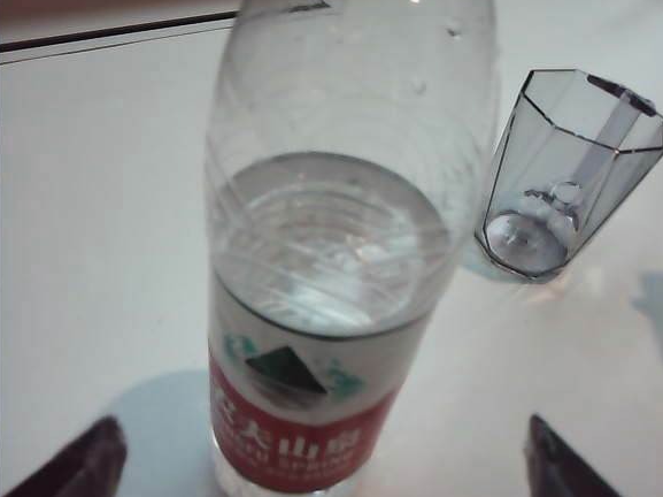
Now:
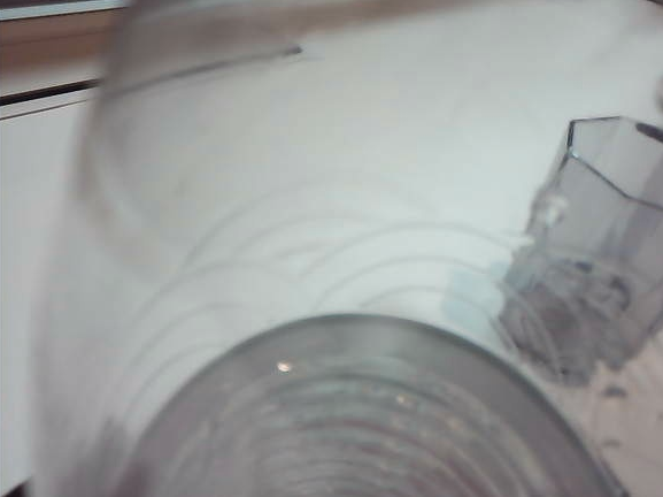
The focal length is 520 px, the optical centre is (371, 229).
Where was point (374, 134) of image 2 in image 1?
[388, 81]
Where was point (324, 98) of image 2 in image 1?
[348, 48]
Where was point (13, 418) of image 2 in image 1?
[102, 261]
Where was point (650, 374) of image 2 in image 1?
[586, 281]
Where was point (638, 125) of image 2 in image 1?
[589, 77]
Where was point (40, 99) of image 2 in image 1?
[111, 36]
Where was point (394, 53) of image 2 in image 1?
[416, 10]
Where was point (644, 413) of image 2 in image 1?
[572, 306]
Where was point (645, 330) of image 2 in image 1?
[576, 239]
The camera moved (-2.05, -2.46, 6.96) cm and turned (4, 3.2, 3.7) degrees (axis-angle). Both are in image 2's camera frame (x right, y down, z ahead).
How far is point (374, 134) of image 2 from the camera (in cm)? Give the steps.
Same point in image 1: (388, 81)
Lens distortion: small
With the camera's turn undone = (388, 81) rotated by (-4, -3.2, -3.7) degrees = (351, 120)
Parallax in x = 351 - 374 = -23 px
Pixels from centre = 351 - 371 = -20 px
Depth = (focal length · move right - pixels from centre · move ahead) / parallax = (520 · (-2.05) - (-20) · 6.96) / (-23) = (-1066 - (-139.2)) / (-23) = -926.8 / (-23) = 40.3 cm
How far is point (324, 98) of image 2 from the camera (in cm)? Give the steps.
Same point in image 1: (348, 48)
Lens distortion: small
With the camera's turn undone = (348, 48) rotated by (-4, -3.2, -3.7) degrees = (309, 90)
Parallax in x = 309 - 324 = -15 px
Pixels from centre = 309 - 371 = -62 px
Depth = (focal length · move right - pixels from centre · move ahead) / parallax = (520 · (-2.05) - (-62) · 6.96) / (-15) = (-1066 - (-431.52)) / (-15) = -634.48 / (-15) = 42.3 cm
